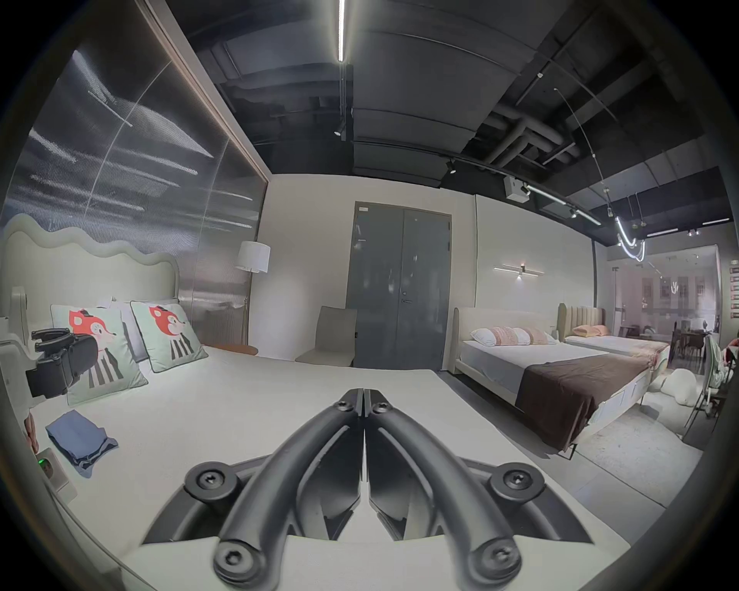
Seen from the camera, which is farther off, the spot at (347, 342) or the spot at (525, 296)?
Options: the spot at (347, 342) | the spot at (525, 296)
Answer: the spot at (525, 296)
Seen from the camera, which is farther off, the spot at (484, 367) or the spot at (262, 195)?
Options: the spot at (262, 195) | the spot at (484, 367)
Answer: the spot at (262, 195)
Depth of the spot at (340, 182) from the viewer?
Options: 4.95 m | 1.02 m | 1.72 m | 2.92 m
Answer: 2.92 m
Not the pixel distance, the real one: how far is the spot at (484, 367) from the spot at (340, 182)?
Options: 3.09 m | 1.49 m | 4.45 m | 2.14 m
Answer: 3.09 m
Estimate the camera's range to the spot at (519, 136).
Options: 1.36 m | 3.11 m | 4.72 m | 2.05 m
Answer: 2.05 m
what is distance of the spot at (286, 297) to the camera
Options: 5.25 m | 2.81 m | 1.50 m
Answer: 2.81 m
